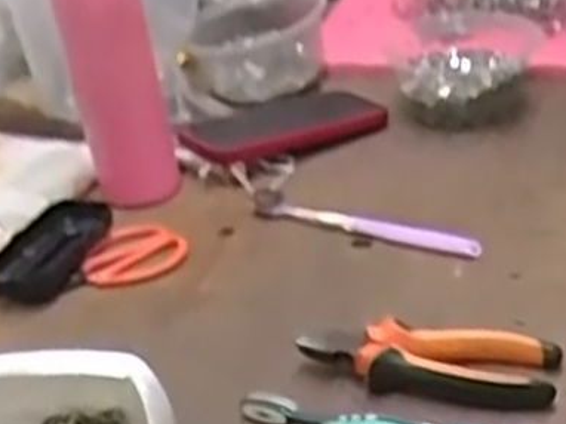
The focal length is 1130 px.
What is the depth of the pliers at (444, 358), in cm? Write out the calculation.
Edges: (299, 350), (554, 385)
Actual span parallel to the image plane ≈ 15.2 cm
Span in pixels = √((554 - 299)² + (385 - 350)²) = 257 px
Distance from the camera = focal length · actual span / span in pixels = 1130 · 15.2 / 257 = 66.8 cm
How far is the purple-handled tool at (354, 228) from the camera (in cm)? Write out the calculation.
Edges: (255, 204), (481, 250)
Actual span parallel to the image plane ≈ 16.7 cm
Span in pixels = √((481 - 255)² + (250 - 204)²) = 231 px
Distance from the camera = focal length · actual span / span in pixels = 1130 · 16.7 / 231 = 81.7 cm
